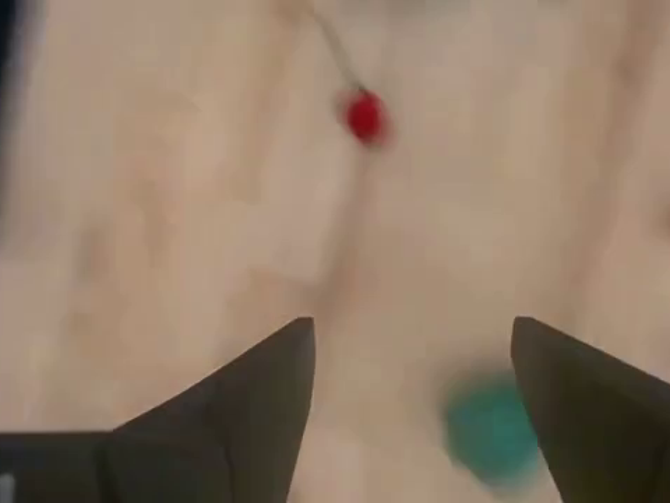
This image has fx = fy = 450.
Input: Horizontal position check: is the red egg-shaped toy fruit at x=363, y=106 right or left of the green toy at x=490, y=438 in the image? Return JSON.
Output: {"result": "left"}
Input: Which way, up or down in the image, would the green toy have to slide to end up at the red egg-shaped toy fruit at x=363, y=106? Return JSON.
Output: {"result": "up"}
